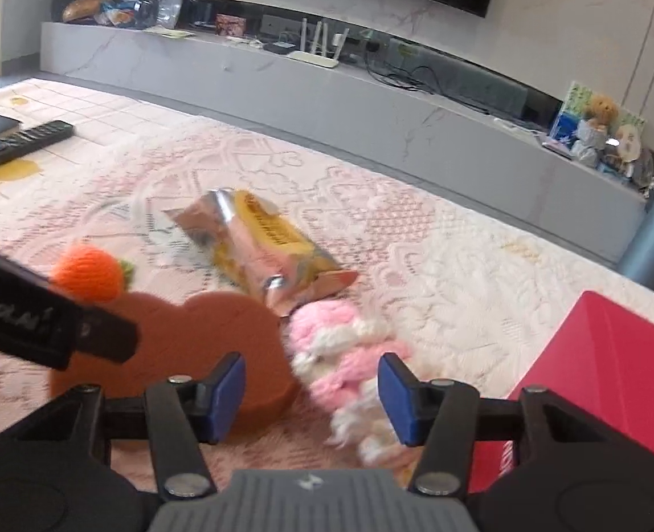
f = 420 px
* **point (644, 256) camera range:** 129 cm
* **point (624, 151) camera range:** 140 cm
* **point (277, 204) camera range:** 37 cm
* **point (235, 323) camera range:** 21 cm
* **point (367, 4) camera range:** 153 cm
